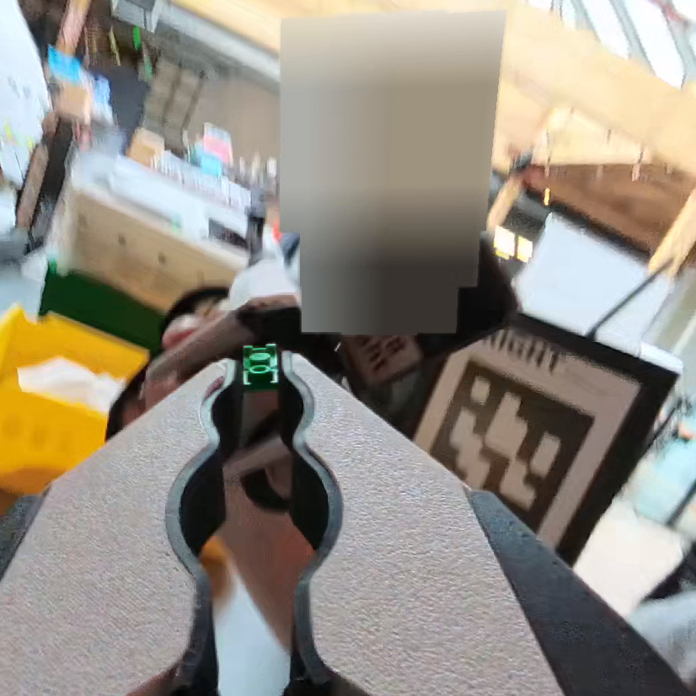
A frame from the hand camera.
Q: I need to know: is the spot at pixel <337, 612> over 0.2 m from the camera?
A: no
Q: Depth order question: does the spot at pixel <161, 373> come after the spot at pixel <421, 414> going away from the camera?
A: no
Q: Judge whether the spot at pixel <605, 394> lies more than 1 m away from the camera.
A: no
